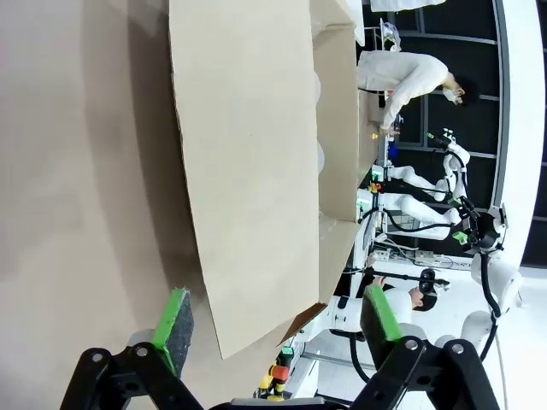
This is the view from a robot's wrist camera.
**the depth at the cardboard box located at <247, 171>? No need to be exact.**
0.23 m.

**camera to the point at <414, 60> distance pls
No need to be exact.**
1.74 m.

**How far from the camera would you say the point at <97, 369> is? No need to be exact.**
0.08 m.

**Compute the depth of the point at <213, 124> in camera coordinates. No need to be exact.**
0.20 m.

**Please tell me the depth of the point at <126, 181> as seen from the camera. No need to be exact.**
0.20 m.

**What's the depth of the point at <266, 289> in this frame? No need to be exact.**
0.27 m.

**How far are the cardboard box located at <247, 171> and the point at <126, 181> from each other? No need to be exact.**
0.09 m.

